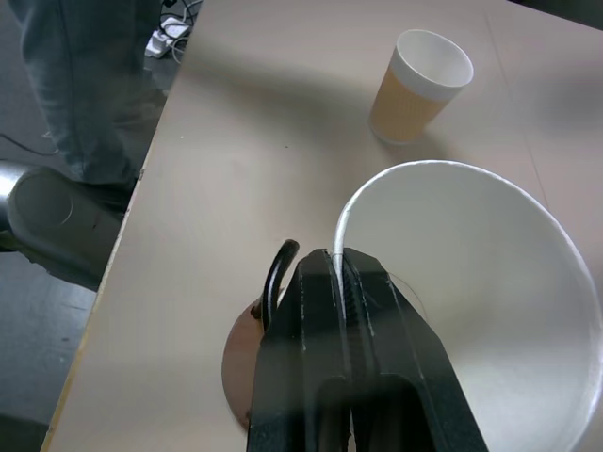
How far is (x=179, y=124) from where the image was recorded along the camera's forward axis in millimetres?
314

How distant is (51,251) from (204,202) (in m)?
0.218

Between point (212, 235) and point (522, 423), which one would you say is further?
point (212, 235)

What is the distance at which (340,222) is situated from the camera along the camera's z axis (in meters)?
0.098

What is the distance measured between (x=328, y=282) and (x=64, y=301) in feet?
3.540

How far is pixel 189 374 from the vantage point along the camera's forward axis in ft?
0.732

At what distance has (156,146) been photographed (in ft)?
0.975

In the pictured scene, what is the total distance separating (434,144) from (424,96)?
0.074 metres

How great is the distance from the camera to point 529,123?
45.2 cm

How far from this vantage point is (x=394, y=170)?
0.111 m

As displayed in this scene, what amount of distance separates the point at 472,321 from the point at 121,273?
208 mm

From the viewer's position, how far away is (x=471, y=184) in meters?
0.115

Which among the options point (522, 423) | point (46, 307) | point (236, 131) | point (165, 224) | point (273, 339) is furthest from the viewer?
point (46, 307)

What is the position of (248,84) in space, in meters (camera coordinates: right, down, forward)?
(-0.046, -0.137, 0.358)

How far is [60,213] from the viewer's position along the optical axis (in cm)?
38.6

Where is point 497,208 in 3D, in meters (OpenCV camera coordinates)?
(0.063, -0.006, 0.116)

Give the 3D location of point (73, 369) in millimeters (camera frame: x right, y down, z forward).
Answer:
(-127, 82, 211)

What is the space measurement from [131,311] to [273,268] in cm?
15.9

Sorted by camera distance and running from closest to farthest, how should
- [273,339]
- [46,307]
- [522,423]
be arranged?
1. [273,339]
2. [522,423]
3. [46,307]

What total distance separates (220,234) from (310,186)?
3.50 inches

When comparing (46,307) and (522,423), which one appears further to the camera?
(46,307)

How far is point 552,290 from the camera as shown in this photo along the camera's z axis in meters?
0.110

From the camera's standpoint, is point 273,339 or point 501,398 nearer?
point 273,339
